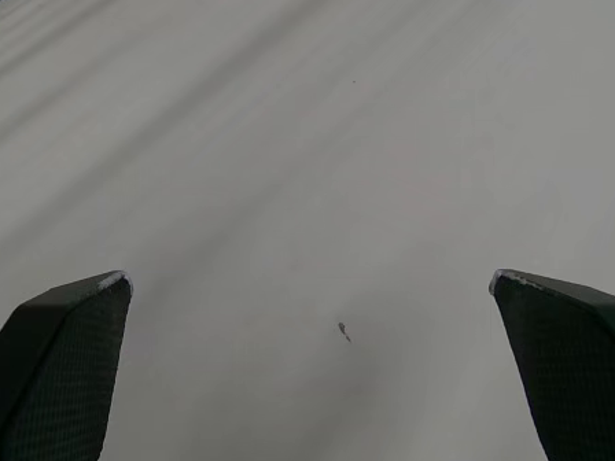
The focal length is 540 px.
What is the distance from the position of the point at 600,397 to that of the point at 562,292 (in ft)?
0.053

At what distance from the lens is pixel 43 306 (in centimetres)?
7.2

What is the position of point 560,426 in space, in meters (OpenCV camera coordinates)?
(0.038, 0.030, 0.083)

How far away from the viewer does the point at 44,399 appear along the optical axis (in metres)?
0.062

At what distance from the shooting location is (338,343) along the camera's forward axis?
0.180 m

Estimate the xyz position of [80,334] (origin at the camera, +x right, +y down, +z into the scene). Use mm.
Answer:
(-32, 15, 74)

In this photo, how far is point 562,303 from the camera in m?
0.082

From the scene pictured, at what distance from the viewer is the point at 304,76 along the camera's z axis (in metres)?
0.238

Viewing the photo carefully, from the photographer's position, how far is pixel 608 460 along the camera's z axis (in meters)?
0.072

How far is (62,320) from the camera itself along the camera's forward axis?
0.227 feet

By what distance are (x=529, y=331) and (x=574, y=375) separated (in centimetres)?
1.5

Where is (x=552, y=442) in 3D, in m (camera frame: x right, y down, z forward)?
(0.038, 0.033, 0.085)

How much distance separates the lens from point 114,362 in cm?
9.2

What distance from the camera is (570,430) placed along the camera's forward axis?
80 mm

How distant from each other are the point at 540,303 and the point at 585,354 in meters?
0.014
